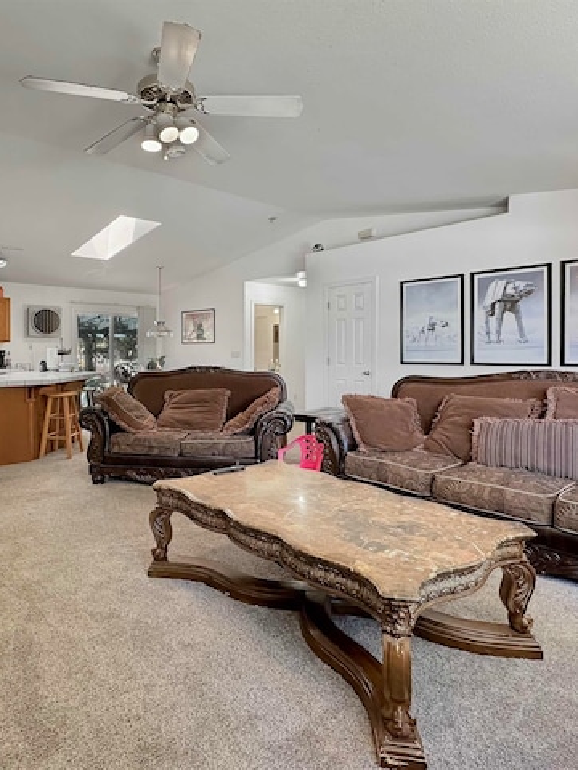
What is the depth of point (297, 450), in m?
3.775
